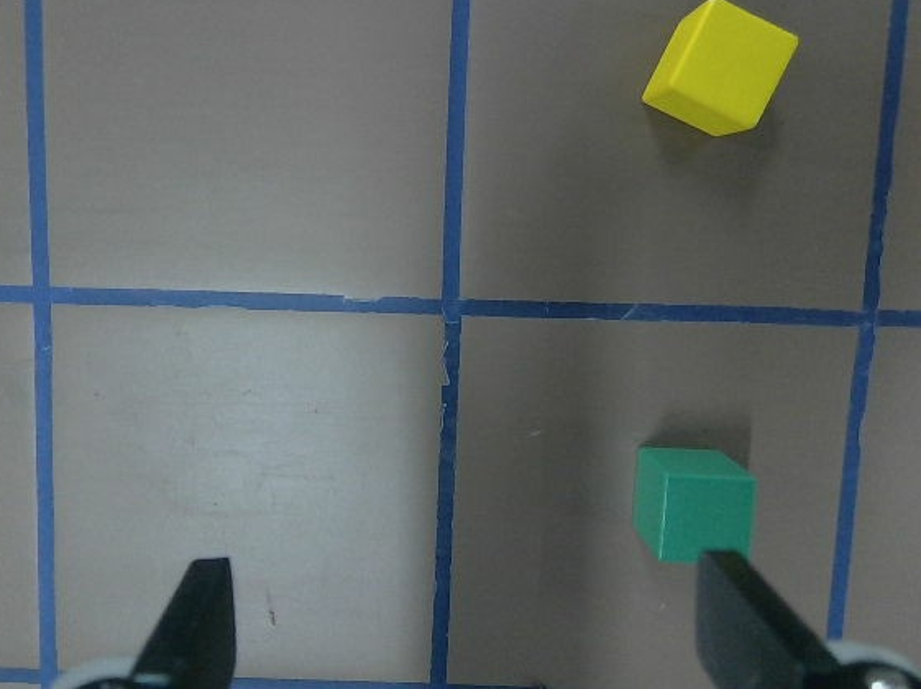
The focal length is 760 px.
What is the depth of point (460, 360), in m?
0.45
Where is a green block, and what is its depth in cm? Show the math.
Position in the image: (693, 501)
Opposite edges: (634, 505), (754, 505)
Span in pixels = 754 - 634 = 120 px
Real span ≈ 6.4 cm
Depth = focal length · real span / span in pixels = 760 · 6.4 / 120 = 40.5 cm
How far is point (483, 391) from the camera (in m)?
0.45
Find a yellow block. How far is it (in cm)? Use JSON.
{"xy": [726, 58], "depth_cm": 37.8}
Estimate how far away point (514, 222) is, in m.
0.44
